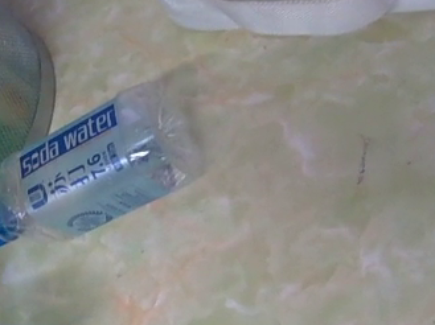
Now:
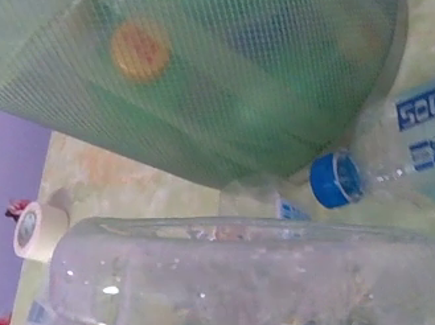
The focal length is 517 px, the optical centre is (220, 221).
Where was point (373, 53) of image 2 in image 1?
[18, 115]
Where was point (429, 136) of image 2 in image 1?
[39, 181]
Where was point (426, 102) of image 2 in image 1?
[38, 154]
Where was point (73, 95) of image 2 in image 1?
out of view
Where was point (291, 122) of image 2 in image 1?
out of view
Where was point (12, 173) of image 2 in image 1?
out of view
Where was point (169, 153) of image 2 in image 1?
out of view
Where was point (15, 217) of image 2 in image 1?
out of view
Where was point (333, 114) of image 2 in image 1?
out of view
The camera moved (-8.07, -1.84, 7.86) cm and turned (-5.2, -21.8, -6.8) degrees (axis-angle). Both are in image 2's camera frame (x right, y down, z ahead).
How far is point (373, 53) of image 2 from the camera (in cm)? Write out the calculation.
Match in image 1: (18, 115)
Lens distortion: small
With the camera's turn undone = (18, 115) rotated by (5.2, 21.8, 6.8) degrees = (237, 62)
Parallax in x = 237 - 373 = -136 px
Pixels from centre = 237 - 220 = 17 px
Depth = (focal length × move right - pixels from centre × move ahead) / parallax = (517 × (-8.07) - 17 × 7.86) / (-136) = (-4172.19 - 133.62) / (-136) = -4305.81 / (-136) = 31.7 cm
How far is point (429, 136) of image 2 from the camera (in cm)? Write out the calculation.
Match in image 1: (39, 181)
Lens distortion: small
With the camera's turn undone = (39, 181) rotated by (5.2, 21.8, 6.8) degrees = (250, 127)
Parallax in x = 250 - 429 = -179 px
Pixels from centre = 250 - 220 = 30 px
Depth = (focal length × move right - pixels from centre × move ahead) / parallax = (517 × (-8.07) - 30 × 7.86) / (-179) = (-4172.19 - 235.8) / (-179) = -4407.99 / (-179) = 24.6 cm
